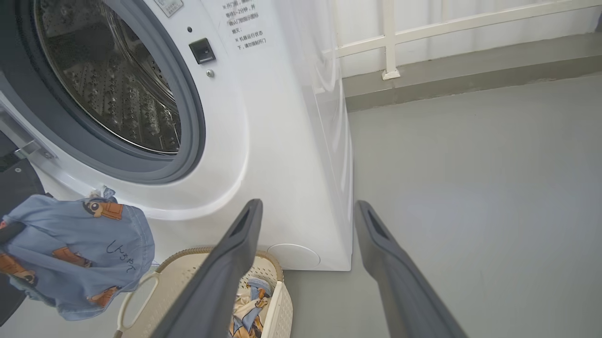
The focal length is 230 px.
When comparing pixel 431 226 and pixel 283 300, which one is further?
pixel 431 226

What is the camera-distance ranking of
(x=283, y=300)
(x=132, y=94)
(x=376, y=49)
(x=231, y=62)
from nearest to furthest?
(x=231, y=62)
(x=283, y=300)
(x=132, y=94)
(x=376, y=49)

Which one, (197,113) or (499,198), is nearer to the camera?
(197,113)

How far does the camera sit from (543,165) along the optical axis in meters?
0.542

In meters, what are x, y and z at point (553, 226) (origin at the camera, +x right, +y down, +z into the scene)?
(0.501, 0.112, 0.436)

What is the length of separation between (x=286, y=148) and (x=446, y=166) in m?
0.541

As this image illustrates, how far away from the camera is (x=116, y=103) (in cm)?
52.8

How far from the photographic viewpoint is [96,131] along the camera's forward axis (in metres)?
0.429

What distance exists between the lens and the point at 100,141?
0.424 metres

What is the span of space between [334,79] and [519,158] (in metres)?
0.535

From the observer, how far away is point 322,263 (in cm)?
46.5

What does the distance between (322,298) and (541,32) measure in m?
1.250

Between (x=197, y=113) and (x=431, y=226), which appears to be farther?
(x=431, y=226)

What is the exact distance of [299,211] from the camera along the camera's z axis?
1.207 ft

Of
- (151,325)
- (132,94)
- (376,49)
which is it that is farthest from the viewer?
(376,49)

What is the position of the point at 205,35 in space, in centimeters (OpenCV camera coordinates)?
(-9.8, -13.7, 23.1)

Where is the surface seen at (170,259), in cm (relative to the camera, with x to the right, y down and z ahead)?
(-27.3, 18.9, 47.6)

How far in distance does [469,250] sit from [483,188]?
181 millimetres

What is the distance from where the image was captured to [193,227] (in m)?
0.447

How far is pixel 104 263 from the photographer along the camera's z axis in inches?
10.73

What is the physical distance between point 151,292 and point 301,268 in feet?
0.992

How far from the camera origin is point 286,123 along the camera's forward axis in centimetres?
26.4

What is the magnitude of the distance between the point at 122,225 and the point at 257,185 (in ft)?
0.593
